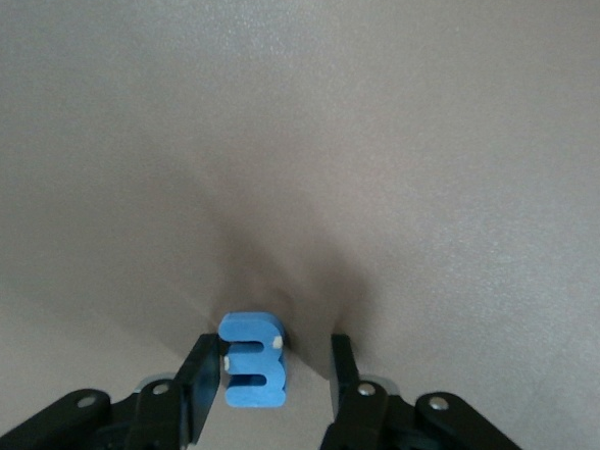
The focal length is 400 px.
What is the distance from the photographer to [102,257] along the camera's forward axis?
0.152 metres

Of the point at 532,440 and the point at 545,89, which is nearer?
the point at 545,89

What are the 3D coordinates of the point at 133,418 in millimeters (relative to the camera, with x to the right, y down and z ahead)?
(-43, 51, 102)

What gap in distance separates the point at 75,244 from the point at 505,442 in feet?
0.507

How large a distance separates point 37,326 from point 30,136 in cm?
7.6

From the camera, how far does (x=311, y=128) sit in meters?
0.139

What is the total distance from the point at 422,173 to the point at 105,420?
0.411 ft

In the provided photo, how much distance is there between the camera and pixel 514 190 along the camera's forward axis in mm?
139

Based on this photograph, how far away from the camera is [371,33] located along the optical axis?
0.133 m

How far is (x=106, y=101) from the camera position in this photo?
14.2 centimetres

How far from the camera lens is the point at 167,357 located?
0.520ft

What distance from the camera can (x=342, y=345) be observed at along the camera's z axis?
149 millimetres

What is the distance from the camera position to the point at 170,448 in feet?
0.278

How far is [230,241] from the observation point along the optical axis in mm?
149

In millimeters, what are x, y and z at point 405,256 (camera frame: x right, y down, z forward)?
(39, 12, 146)

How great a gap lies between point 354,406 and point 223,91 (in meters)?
0.110

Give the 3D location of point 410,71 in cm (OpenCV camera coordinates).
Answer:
(3.8, -5.2, 13.4)

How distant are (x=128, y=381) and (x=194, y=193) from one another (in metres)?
0.084

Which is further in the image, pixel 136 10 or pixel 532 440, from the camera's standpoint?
pixel 532 440

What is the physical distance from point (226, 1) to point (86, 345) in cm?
14.2
